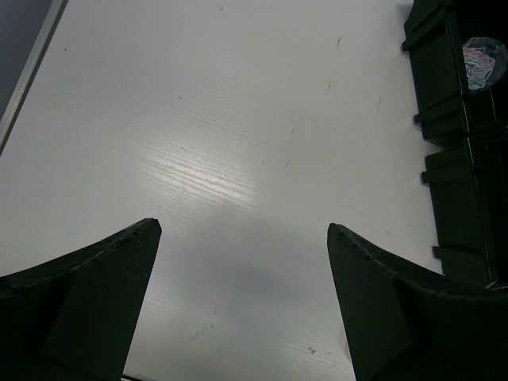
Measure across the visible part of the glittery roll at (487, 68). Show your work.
True size ≈ 5.4 cm
Endpoints: (482, 36), (490, 87)
Apparent size = sqrt((490 - 482)^2 + (87 - 36)^2) = 52 px
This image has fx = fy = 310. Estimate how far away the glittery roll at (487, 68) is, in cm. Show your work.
Depth = focal length * true size / apparent size = 310 * 5.4 / 52 = 32.2 cm
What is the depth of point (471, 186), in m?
0.298
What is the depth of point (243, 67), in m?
0.355
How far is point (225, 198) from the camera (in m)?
0.347
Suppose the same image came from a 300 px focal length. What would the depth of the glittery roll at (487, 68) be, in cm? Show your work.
Depth = focal length * true size / apparent size = 300 * 5.4 / 52 = 31.2 cm
